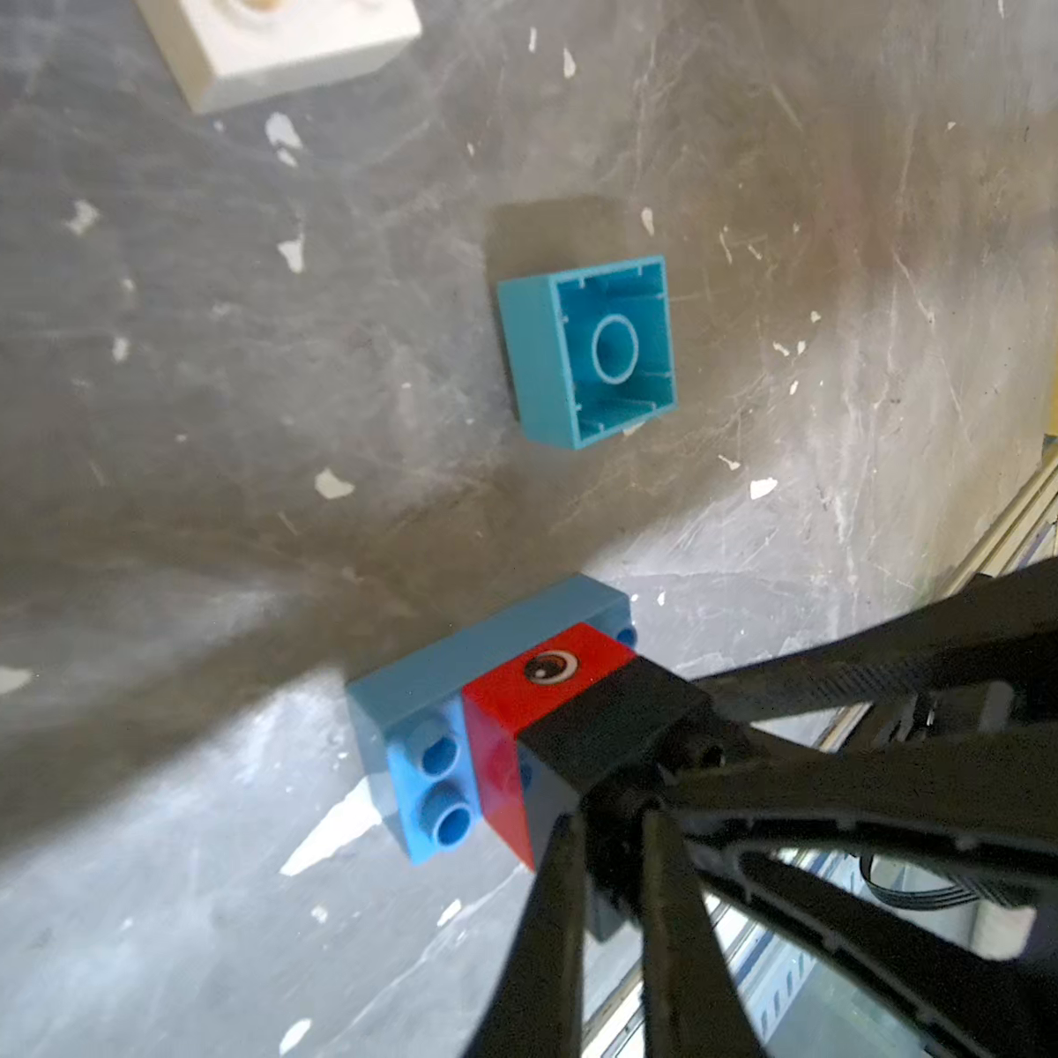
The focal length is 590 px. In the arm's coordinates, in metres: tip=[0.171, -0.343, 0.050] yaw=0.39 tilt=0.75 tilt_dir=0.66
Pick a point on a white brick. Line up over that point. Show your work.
White brick: pixel (289, 47)
Going straight down, the gripper lands at: (526, 777)
Offset right in the picture: about -0.020 m
Offset up in the picture: about 0.109 m
Picture right, in the arm's axes = (cos(yaw), sin(yaw)) = (cos(0.39), sin(0.39)) = (0.925, 0.380)
Picture up, in the arm's axes = (-sin(yaw), cos(yaw)) = (-0.380, 0.925)
Move = offset right * picture right + offset up * picture up = -0.020 * (0.925, 0.380) + 0.109 * (-0.380, 0.925) = (-0.060, 0.093) m
New position = tip + move = (0.171, -0.343) + (-0.060, 0.093) = (0.111, -0.250) m
Length of the move = sqrt((-0.060)^2 + 0.093^2) = 0.111 m
Already lined up (within 0.02 m)? 0.111 >= 0.02, so no
